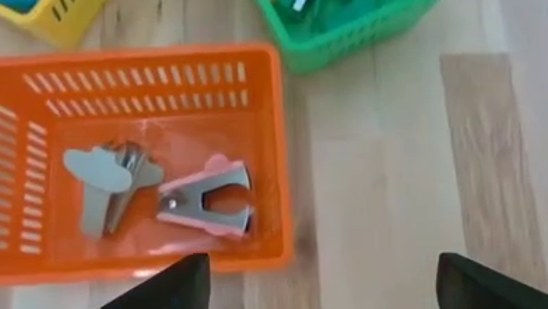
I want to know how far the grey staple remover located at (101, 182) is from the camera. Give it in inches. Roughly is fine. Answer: 9 inches.
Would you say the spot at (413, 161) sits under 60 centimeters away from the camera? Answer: yep
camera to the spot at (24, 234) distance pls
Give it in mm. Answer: Looks like 242 millimeters.
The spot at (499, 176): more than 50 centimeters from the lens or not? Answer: nope
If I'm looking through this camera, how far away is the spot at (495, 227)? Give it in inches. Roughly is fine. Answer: Looks like 10 inches.
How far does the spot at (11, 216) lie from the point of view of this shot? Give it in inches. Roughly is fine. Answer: Roughly 9 inches from the viewpoint.
